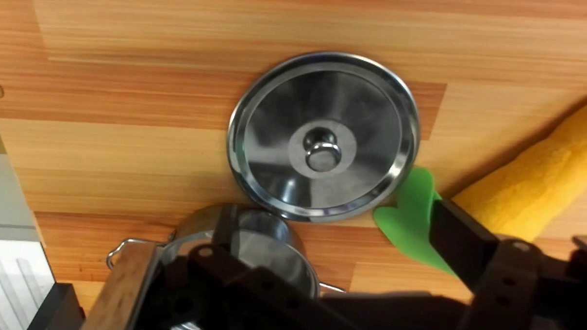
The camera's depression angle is 59 degrees.
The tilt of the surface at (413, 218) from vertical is 31 degrees.
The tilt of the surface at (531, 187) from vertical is 48 degrees.
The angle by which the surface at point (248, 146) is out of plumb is 88 degrees.
